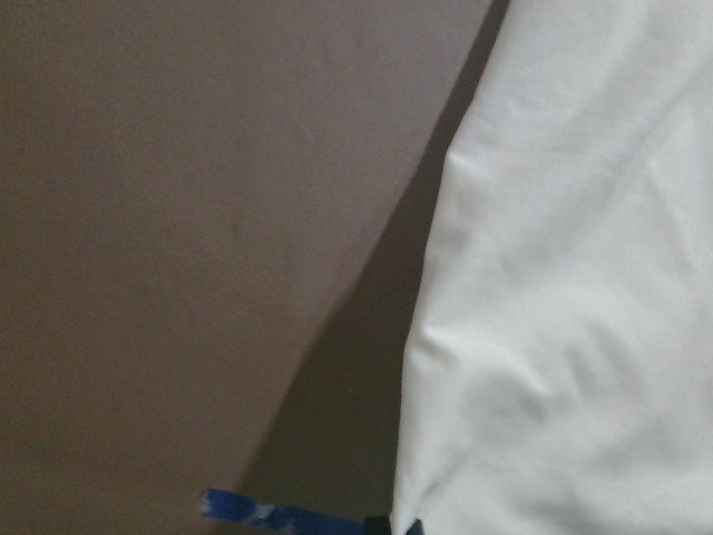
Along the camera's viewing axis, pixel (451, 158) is 19.8 cm out.
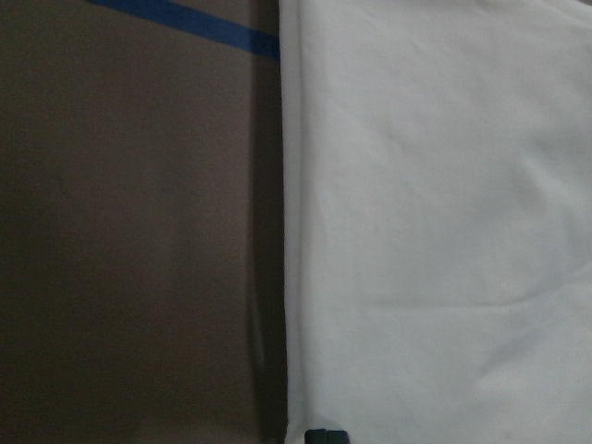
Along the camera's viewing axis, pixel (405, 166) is 19.5 cm out.
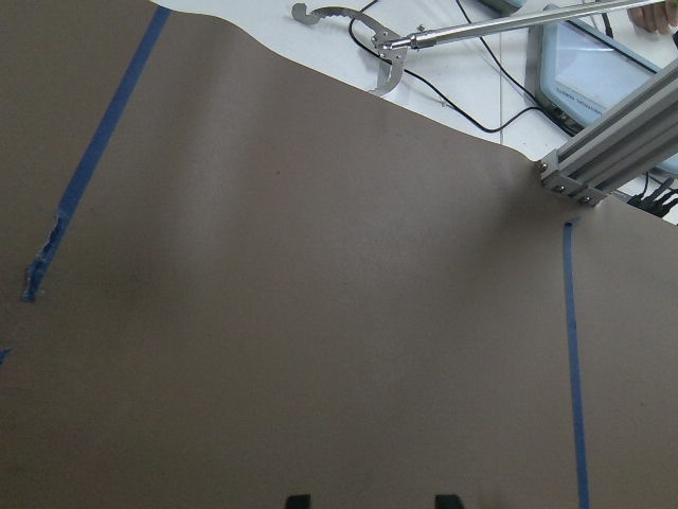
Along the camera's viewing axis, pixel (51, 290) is 28.4 cm out.
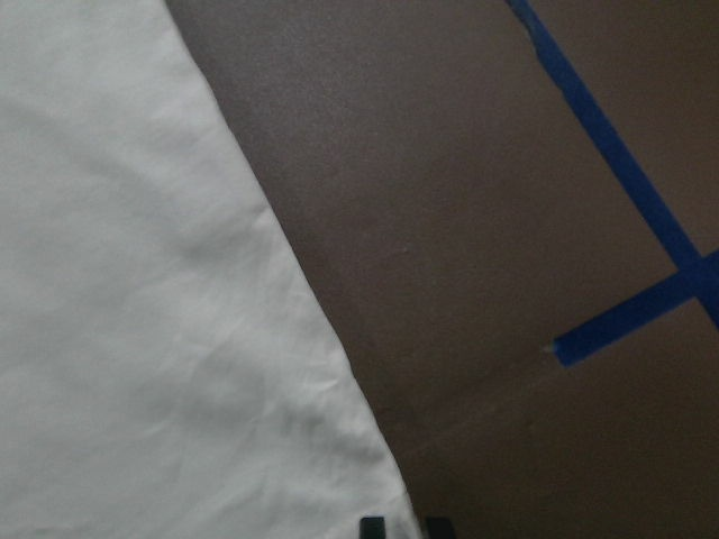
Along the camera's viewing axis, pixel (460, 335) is 17.5 cm out.
